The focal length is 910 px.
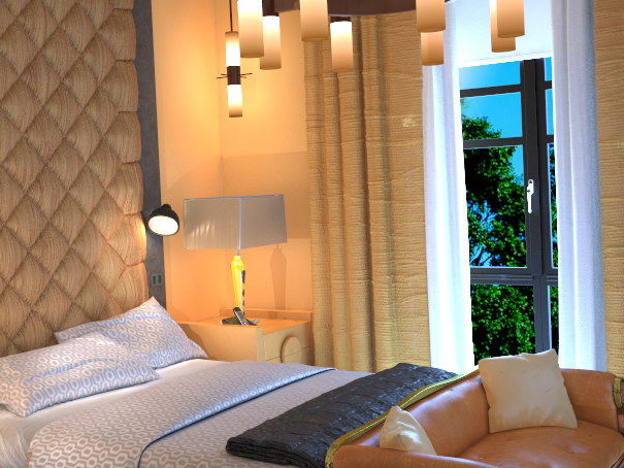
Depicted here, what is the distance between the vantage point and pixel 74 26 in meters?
4.77

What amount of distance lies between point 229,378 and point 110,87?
1870 mm

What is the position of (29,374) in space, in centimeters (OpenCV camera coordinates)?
(-129, 64, 410)

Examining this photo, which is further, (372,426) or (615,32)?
(615,32)

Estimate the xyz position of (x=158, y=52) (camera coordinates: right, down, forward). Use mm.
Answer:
(-939, -1113, 5514)

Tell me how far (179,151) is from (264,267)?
3.08 ft

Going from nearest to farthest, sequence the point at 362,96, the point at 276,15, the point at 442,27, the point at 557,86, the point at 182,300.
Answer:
the point at 442,27, the point at 276,15, the point at 557,86, the point at 362,96, the point at 182,300

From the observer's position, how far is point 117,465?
3.38 m

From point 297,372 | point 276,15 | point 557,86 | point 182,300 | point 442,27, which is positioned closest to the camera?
point 442,27

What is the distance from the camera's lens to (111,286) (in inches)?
198

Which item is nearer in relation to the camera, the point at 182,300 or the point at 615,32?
the point at 615,32

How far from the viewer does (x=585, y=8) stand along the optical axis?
4715 millimetres

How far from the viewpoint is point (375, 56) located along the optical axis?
5231 millimetres

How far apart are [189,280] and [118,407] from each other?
201 centimetres

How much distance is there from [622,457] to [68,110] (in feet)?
10.2

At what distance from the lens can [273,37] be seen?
3554 mm

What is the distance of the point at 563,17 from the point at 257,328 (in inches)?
91.6

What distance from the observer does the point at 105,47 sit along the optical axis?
4978mm

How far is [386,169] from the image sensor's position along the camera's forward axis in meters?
5.31

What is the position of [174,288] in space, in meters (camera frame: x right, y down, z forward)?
(-0.85, 0.34, 5.64)

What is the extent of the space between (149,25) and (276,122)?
3.36 ft

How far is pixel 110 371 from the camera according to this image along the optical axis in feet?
14.1
